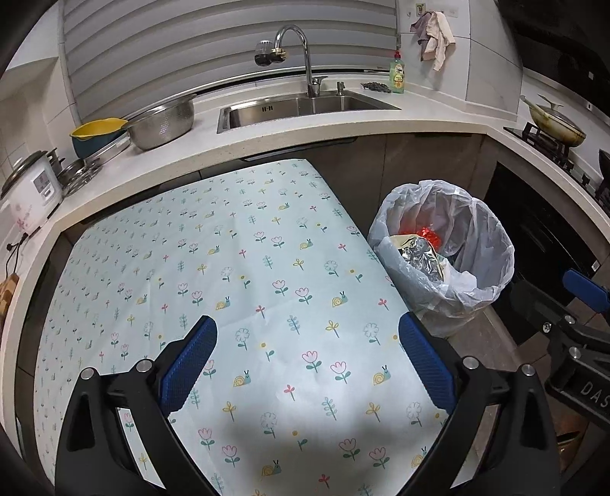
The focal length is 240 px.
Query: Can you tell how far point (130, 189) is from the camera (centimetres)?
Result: roughly 43.9cm
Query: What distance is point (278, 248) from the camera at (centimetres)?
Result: roughly 32.2cm
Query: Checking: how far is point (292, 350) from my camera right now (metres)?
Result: roughly 0.222m
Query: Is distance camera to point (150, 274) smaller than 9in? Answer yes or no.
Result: no
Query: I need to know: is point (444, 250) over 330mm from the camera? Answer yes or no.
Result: yes
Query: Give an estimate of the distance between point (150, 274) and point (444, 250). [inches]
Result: roughly 22.9in
